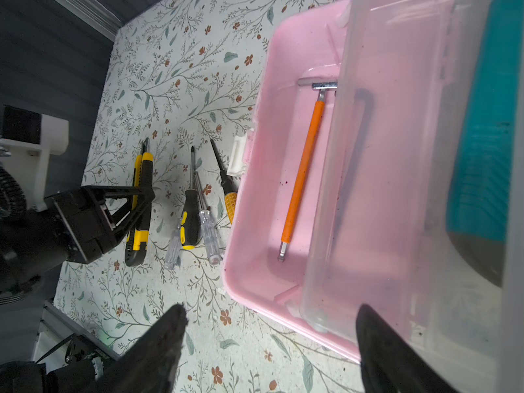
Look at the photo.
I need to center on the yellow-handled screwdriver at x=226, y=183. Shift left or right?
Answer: left
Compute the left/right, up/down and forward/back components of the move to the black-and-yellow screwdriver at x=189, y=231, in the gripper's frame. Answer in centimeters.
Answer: left 11.2 centimetres, down 9.9 centimetres and forward 19.4 centimetres
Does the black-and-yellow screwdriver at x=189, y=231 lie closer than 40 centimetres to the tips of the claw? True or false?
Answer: true
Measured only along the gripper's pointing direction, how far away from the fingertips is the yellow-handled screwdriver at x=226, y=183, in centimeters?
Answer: ~21.7 centimetres
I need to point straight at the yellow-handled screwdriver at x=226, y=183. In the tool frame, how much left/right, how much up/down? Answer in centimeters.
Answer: left 5.8 centimetres and down 4.1 centimetres
